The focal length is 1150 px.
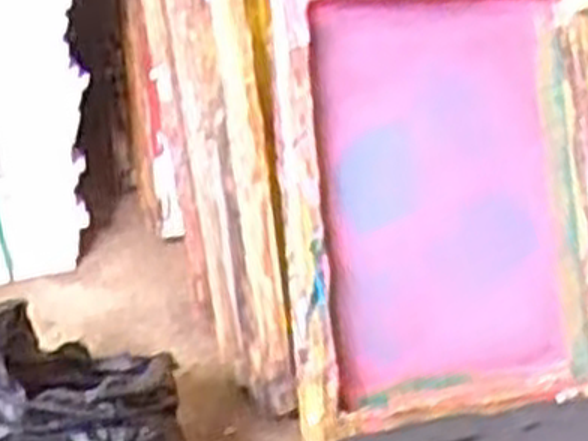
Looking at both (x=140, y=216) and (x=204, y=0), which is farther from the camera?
(x=140, y=216)

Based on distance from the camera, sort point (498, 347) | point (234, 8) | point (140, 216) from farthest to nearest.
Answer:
point (140, 216) → point (498, 347) → point (234, 8)

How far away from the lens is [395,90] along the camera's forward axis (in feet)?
3.025

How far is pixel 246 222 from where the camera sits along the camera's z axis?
0.906 metres

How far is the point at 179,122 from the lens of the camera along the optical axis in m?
0.963

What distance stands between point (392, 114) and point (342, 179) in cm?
6.5

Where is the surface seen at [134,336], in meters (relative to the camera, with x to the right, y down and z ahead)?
(-0.144, 0.105, 1.027)

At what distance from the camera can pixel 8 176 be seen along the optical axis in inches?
40.86

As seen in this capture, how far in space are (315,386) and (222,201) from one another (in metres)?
0.164

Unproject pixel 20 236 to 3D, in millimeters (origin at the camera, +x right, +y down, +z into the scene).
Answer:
(-257, 15, 1064)

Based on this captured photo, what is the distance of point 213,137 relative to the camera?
0.916 meters

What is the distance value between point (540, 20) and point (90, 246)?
0.482 metres

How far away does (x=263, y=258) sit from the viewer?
91.3 cm

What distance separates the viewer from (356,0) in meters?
0.906

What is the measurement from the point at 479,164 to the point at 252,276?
210 millimetres

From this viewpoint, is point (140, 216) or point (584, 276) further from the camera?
point (140, 216)

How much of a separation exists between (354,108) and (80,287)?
1.136 feet

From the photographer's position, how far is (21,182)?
3.451 feet

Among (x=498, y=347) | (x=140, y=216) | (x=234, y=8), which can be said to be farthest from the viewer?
(x=140, y=216)

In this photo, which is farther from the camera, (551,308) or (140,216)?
(140,216)

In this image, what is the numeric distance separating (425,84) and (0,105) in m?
0.369

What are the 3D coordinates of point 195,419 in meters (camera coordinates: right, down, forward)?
(-0.080, 0.162, 0.932)

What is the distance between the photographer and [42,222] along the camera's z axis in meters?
1.074
